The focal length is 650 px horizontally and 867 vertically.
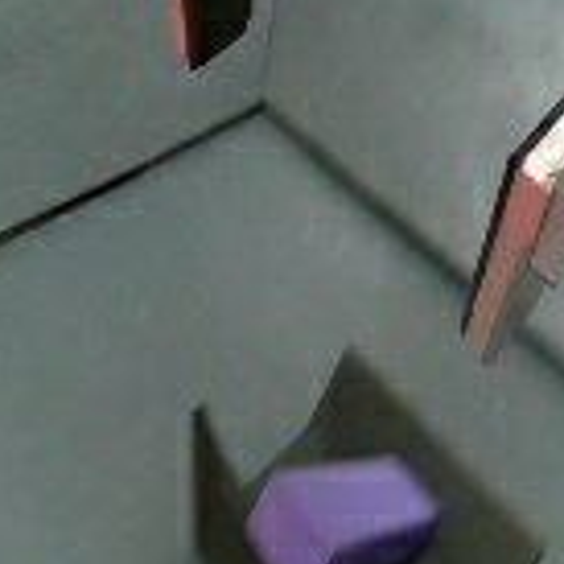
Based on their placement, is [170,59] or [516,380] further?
[170,59]

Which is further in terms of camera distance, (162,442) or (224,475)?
(162,442)

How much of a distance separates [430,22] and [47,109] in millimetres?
273

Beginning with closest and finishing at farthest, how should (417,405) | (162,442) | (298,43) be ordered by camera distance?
(162,442) → (417,405) → (298,43)

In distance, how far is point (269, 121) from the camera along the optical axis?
527 mm

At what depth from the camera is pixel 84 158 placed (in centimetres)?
44.2

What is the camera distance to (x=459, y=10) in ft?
1.51

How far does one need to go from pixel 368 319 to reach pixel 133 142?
0.19 meters

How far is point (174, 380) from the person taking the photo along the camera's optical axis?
36.4 centimetres

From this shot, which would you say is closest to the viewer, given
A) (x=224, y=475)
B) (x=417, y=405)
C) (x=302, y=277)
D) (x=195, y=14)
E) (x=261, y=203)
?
(x=195, y=14)

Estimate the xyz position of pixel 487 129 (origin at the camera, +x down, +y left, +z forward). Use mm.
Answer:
(-78, -140, 436)

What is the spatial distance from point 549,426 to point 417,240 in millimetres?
131

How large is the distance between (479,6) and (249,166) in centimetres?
18.8

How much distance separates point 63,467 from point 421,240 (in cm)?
25.5

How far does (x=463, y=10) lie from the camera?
460 millimetres

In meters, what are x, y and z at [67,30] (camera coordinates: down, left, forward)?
(-0.128, 0.145, 0.439)

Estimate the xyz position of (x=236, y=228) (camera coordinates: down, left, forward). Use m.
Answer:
(-0.028, 0.031, 0.446)

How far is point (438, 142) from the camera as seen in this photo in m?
0.45

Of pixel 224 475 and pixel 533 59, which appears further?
pixel 533 59

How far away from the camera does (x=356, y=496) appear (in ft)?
0.85

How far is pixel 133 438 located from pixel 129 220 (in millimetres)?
140

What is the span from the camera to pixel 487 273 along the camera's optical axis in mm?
123

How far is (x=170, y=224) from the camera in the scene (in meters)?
0.44
